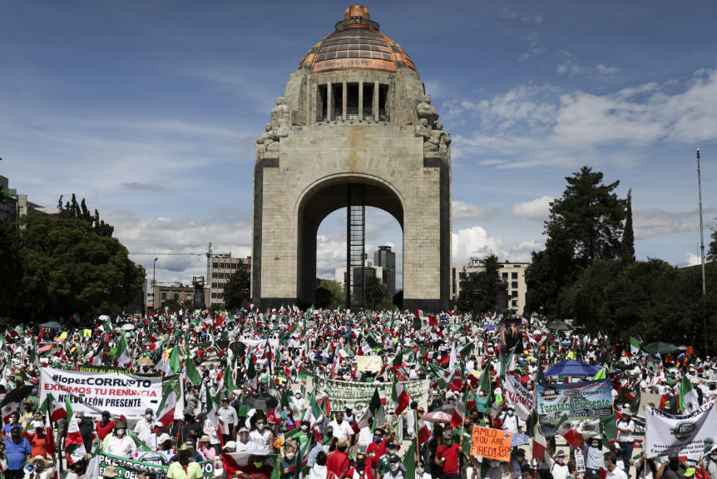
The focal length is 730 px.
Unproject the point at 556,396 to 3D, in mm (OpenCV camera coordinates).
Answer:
(3354, 2657, 12339)

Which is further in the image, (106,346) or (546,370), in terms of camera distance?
(106,346)

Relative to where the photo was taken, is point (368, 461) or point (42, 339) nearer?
point (368, 461)

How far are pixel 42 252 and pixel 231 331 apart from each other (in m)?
23.4

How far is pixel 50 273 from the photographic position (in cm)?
4212

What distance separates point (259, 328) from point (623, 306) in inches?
719

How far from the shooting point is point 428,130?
5292cm

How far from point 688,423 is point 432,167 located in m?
42.9

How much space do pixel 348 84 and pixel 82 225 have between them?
21.7 meters

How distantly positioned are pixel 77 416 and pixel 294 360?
1047 cm

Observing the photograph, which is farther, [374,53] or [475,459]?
[374,53]

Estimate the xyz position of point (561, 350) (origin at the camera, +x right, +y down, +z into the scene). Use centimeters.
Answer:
(800, 437, 2885)

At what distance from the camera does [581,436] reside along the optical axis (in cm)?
1231

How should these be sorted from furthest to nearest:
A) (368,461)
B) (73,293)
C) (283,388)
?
(73,293) > (283,388) > (368,461)

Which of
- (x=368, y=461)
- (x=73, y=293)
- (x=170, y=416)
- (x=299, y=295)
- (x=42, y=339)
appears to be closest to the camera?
(x=368, y=461)

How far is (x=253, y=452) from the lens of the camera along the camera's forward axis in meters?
8.81

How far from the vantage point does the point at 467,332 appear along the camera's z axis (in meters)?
34.2

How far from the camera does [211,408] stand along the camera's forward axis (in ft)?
42.1

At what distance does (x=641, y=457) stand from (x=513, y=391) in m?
3.09

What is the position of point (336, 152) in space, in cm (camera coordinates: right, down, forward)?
(-157, -621, 5203)

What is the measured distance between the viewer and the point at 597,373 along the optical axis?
15.6 metres

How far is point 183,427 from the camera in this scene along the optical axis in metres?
12.5

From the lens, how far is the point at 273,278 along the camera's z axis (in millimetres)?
51509
